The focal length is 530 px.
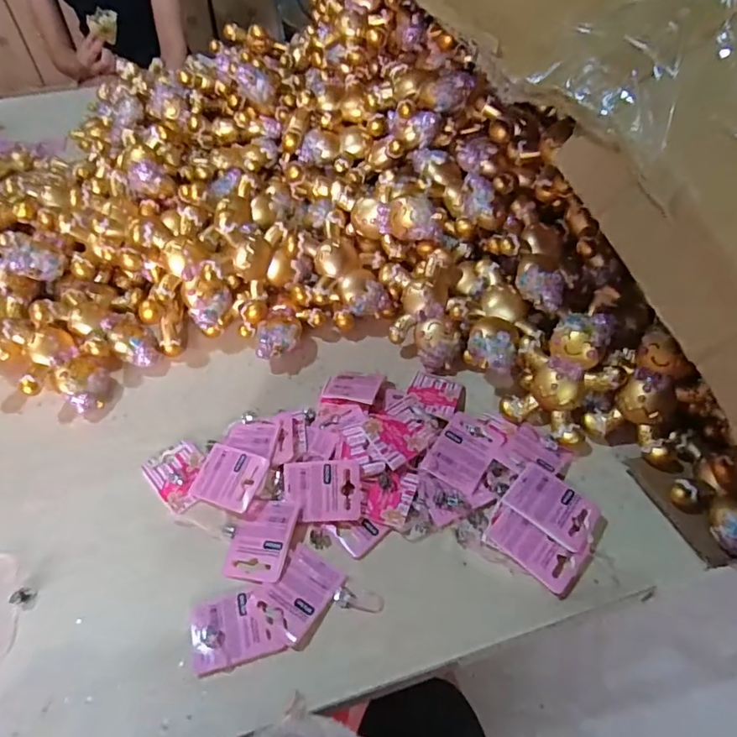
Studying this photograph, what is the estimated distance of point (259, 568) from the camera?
0.386 meters

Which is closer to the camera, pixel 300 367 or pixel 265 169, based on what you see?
pixel 300 367

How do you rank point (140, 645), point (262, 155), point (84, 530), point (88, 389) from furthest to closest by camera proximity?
point (262, 155)
point (88, 389)
point (84, 530)
point (140, 645)

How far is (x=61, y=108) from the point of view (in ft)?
3.551

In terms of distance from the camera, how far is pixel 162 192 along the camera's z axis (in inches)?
22.78

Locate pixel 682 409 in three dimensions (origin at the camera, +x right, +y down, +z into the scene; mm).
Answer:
(258, 33, 430)

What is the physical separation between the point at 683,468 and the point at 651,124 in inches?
11.38

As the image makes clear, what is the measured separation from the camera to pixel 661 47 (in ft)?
0.925

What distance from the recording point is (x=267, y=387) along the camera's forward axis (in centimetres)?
52.4

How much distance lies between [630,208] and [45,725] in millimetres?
475

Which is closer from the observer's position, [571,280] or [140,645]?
[140,645]

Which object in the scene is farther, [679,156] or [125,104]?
[125,104]

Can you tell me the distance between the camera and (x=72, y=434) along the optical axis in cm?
48.8

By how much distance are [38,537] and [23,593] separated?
0.048 m

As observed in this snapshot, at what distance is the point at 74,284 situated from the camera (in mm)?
585

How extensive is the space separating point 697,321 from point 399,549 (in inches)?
9.97

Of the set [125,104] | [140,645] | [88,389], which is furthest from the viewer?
[125,104]

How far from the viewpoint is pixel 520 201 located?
524 millimetres

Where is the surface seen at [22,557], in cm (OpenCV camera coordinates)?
(-26.7, 14.6, 40.6)

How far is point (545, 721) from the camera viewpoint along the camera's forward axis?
1010 millimetres

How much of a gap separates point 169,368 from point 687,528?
1.594ft

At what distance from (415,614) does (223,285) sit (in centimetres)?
35.2

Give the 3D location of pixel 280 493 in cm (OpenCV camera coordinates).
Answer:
(-7.1, 10.1, 42.6)
